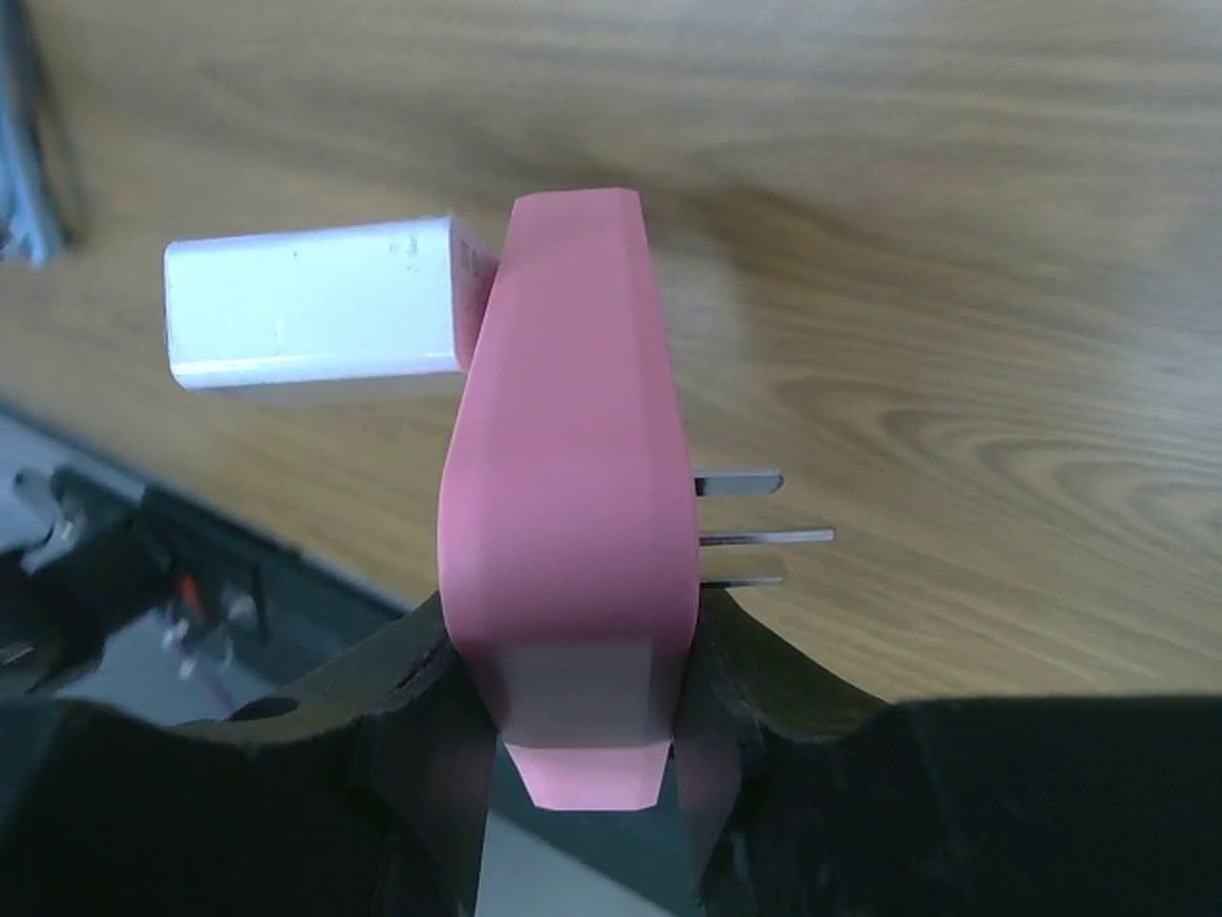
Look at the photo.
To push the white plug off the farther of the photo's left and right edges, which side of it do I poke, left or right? left
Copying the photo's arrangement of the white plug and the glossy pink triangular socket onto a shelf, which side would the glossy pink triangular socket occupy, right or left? right
